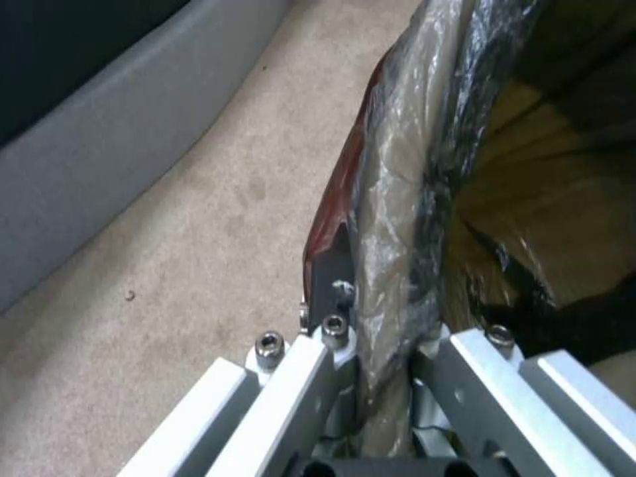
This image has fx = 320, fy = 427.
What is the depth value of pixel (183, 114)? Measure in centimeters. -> 68 cm.
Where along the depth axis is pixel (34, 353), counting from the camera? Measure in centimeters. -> 50 cm.
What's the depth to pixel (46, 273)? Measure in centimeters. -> 57 cm.
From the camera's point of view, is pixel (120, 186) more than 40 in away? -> No.
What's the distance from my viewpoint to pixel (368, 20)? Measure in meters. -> 0.98 m.
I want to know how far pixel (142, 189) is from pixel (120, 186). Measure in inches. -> 2 in.
